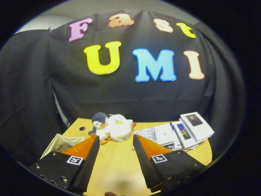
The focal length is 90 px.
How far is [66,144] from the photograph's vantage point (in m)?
0.329

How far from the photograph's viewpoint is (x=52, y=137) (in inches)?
24.43

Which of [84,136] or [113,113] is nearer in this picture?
[84,136]

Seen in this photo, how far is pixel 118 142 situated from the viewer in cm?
48.9

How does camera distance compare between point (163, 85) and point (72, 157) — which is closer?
point (72, 157)

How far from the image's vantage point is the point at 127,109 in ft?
2.539

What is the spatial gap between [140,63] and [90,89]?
48.8 centimetres

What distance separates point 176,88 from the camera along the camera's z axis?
70.1 cm

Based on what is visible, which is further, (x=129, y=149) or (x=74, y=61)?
(x=74, y=61)

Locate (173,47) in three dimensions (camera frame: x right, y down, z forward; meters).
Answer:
(0.403, -0.499, 0.600)

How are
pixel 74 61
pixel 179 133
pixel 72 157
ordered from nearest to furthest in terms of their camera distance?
pixel 72 157, pixel 179 133, pixel 74 61

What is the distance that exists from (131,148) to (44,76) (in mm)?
1122

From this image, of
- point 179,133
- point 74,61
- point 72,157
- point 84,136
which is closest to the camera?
point 72,157

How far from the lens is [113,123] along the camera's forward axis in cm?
48.2

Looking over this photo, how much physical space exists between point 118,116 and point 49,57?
3.461ft

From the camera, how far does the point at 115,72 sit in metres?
0.686

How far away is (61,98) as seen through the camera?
2.500ft

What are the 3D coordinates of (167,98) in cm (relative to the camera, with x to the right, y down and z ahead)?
(32.1, -0.4, 72.9)

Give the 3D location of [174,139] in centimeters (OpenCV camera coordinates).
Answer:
(25.0, 24.5, 38.9)

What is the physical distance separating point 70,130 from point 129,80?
708mm

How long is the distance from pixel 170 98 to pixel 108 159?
2.289ft

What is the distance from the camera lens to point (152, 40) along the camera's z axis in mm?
593

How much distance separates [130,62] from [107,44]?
274 mm
